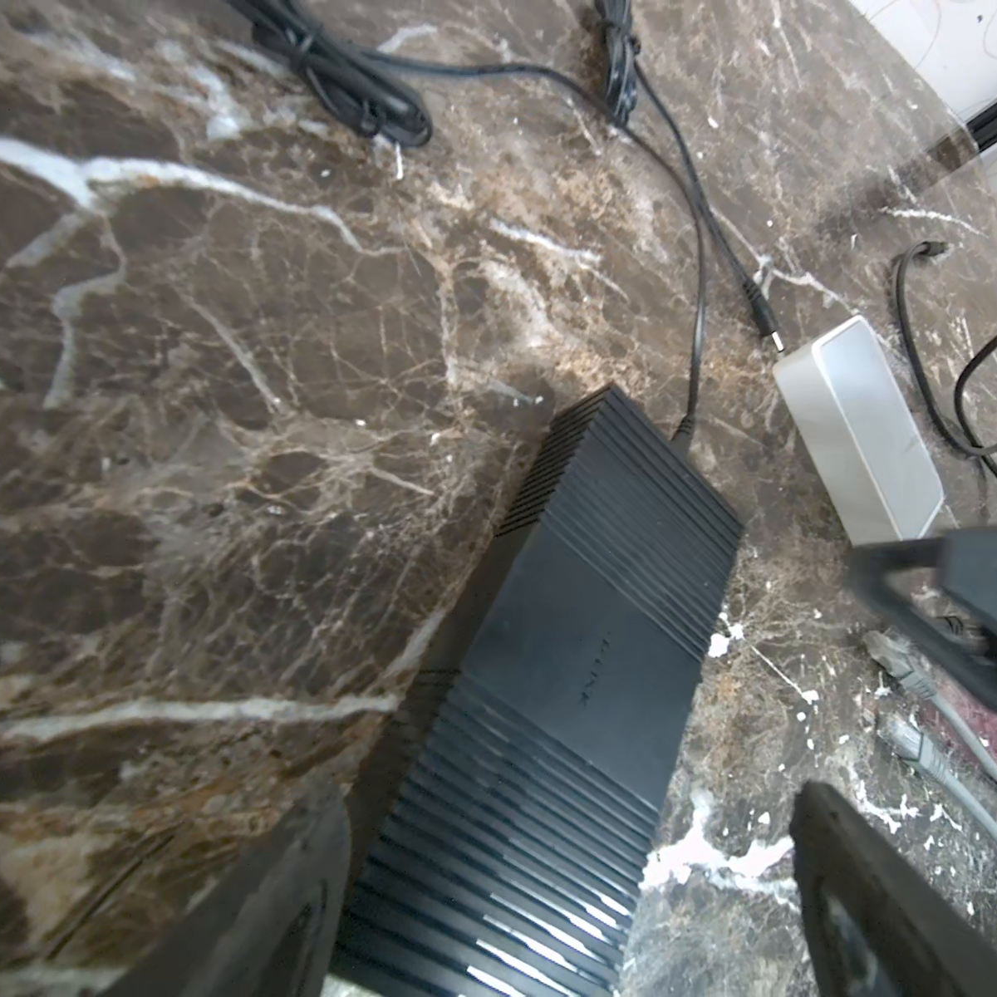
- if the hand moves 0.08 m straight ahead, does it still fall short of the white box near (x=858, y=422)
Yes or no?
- yes
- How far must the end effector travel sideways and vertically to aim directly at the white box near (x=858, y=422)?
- 0.138 m right and 0.000 m up to line up with the white box near (x=858, y=422).
